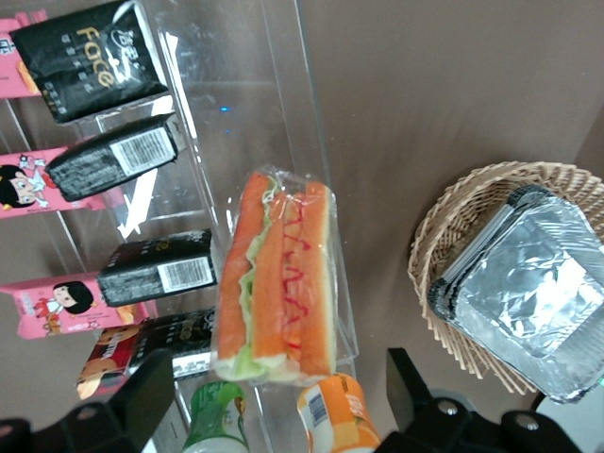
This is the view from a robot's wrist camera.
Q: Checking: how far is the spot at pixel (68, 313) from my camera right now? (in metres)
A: 0.318 m
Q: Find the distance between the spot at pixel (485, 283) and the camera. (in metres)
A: 0.396 m
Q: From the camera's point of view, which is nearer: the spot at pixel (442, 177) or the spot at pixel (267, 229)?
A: The spot at pixel (267, 229)
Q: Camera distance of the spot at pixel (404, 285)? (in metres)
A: 0.439 m
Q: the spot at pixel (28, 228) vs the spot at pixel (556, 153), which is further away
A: The spot at pixel (556, 153)
